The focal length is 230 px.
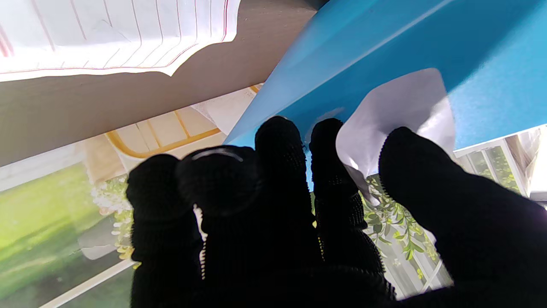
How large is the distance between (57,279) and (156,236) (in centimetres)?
40.6

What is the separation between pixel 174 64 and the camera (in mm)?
283

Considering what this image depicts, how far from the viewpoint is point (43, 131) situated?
0.987ft

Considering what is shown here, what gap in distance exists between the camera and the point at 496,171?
2.554ft

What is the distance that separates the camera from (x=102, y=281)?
0.347 m

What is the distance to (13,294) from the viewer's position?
313mm

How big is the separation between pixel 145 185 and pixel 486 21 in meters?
0.122

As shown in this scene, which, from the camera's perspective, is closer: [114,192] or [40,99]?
[40,99]

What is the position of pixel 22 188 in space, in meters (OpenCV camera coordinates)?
(-0.389, 0.055, 0.346)

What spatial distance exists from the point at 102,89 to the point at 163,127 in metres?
0.180

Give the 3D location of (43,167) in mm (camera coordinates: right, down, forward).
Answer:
(-371, 25, 363)

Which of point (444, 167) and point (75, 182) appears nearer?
point (444, 167)

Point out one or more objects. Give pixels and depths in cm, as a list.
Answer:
- label [398,111]: 9.7 cm

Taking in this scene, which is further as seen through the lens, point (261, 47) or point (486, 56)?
point (261, 47)

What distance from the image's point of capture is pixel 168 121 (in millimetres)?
458

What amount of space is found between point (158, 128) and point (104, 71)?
0.221 meters

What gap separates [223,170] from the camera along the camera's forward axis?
60 mm

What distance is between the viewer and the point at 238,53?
357 mm
